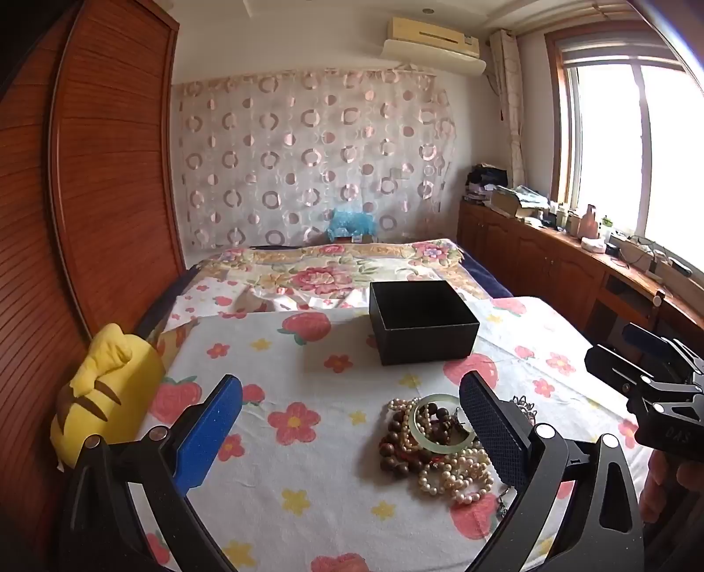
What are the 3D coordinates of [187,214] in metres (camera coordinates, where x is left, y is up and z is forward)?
(1.372, 0.708, 1.879)

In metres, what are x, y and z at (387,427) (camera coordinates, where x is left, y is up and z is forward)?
(-0.036, -0.127, 0.245)

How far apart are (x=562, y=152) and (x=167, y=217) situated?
99.42 inches

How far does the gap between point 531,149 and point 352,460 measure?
2.414 metres

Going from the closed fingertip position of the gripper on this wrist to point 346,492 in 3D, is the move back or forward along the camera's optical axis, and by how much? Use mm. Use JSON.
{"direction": "forward", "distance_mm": 60}

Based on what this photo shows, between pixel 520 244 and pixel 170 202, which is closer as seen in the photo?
pixel 170 202

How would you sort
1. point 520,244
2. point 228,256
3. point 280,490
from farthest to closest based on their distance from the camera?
point 520,244 → point 228,256 → point 280,490

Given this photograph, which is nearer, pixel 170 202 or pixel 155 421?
pixel 155 421

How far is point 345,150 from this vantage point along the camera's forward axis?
74.11 inches

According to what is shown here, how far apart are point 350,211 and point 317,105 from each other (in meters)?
0.925

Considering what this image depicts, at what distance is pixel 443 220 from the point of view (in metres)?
2.227

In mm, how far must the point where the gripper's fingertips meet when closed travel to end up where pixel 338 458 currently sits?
148

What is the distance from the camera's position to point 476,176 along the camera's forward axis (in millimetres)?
1962

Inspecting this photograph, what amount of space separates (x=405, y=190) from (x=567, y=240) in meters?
1.325

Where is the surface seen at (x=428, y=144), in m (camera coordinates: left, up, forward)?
(-0.624, 1.260, 1.891)

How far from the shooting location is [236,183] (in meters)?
1.854

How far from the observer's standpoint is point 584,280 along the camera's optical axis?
39.94 inches

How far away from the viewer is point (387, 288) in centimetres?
41.7

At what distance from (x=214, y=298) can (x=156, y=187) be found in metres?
0.601

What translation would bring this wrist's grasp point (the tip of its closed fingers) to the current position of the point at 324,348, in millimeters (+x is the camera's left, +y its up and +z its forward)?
(37, -33, 236)

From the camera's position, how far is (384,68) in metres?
1.557

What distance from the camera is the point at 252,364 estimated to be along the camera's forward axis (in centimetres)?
33.4

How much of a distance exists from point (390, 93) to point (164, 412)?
2324mm

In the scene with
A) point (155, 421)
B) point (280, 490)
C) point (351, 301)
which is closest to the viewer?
point (280, 490)

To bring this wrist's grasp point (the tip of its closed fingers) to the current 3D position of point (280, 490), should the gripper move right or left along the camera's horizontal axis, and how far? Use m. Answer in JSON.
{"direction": "left", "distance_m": 0.062}

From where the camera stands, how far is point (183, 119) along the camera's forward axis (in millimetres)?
1490

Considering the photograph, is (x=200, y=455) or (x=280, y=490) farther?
(x=280, y=490)
